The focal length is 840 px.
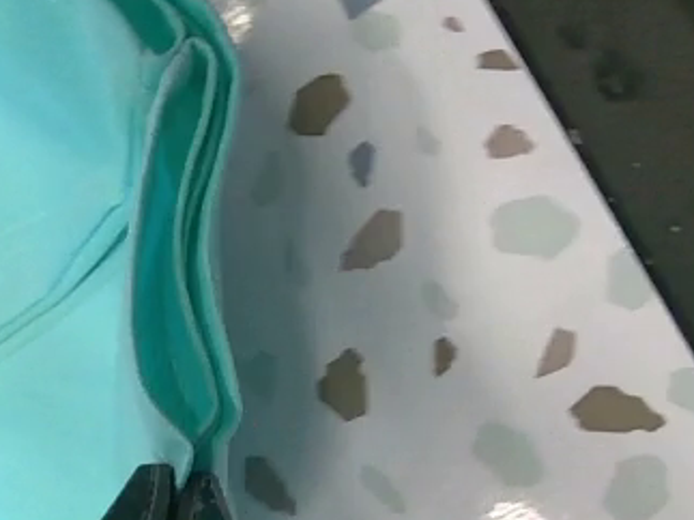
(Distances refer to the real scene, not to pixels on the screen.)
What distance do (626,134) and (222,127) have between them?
4.02 inches

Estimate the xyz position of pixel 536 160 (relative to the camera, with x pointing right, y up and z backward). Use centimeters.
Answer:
(4.6, 2.4, -22.0)

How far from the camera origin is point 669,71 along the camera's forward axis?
0.210 metres

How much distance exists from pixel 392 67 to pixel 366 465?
107 millimetres

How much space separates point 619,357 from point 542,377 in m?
0.019

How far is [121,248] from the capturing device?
25.0cm

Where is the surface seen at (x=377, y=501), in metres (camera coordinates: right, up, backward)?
(0.008, -0.067, -0.231)

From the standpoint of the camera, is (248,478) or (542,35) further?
(248,478)

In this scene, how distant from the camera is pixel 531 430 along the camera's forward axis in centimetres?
22.0

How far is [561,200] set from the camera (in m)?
0.218

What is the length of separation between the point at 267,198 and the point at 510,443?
9.4 cm

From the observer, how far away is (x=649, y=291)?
212mm

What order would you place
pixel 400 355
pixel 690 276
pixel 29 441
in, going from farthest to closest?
pixel 29 441
pixel 400 355
pixel 690 276

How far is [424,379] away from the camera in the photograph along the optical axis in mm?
228

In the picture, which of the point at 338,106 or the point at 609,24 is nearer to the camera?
the point at 609,24

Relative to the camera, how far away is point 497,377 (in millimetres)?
222

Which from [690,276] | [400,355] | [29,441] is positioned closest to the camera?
[690,276]

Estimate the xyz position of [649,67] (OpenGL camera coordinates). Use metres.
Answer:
(0.069, 0.044, -0.211)

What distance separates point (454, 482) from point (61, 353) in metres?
0.127

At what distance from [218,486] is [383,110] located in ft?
0.427

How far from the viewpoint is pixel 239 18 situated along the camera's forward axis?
0.243m

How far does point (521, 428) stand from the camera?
220 mm

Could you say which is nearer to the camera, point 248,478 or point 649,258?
point 649,258
